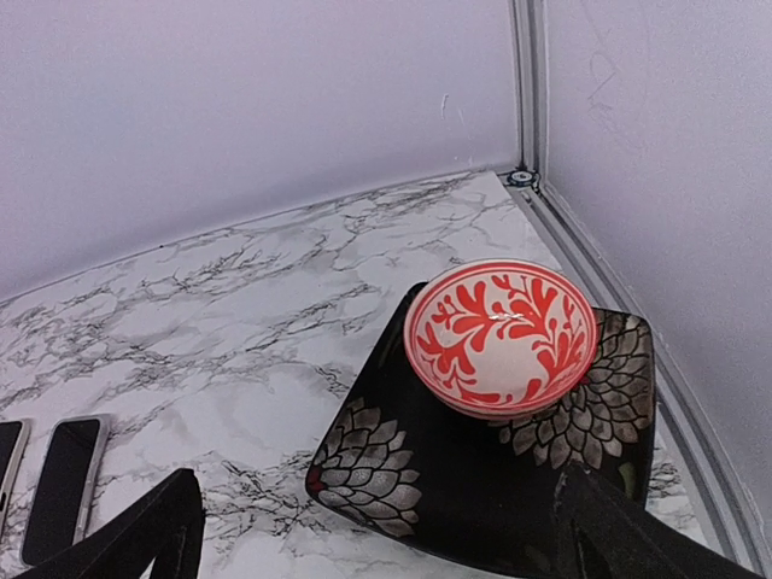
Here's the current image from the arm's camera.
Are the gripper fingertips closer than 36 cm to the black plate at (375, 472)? yep
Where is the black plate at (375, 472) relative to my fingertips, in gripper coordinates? left by 0.1 cm, down by 11.5 cm and forward by 10.0 cm
